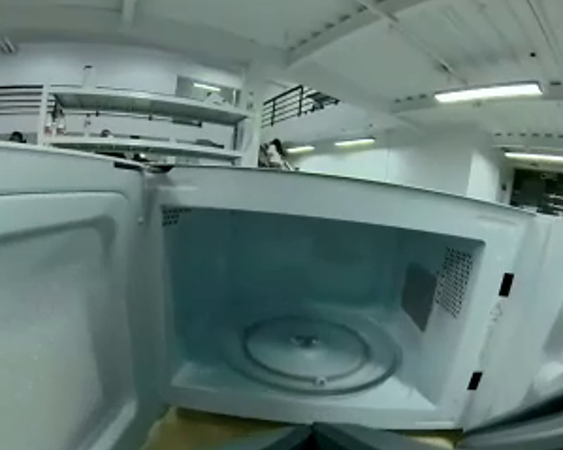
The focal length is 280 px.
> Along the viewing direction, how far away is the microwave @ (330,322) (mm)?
432 millimetres
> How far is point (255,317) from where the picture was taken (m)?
0.430 metres
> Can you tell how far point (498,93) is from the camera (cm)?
254.8 centimetres
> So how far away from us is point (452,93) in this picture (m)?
2.942 metres
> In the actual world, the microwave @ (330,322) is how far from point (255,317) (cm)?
12.2 centimetres
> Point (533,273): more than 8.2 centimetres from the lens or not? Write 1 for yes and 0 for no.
1
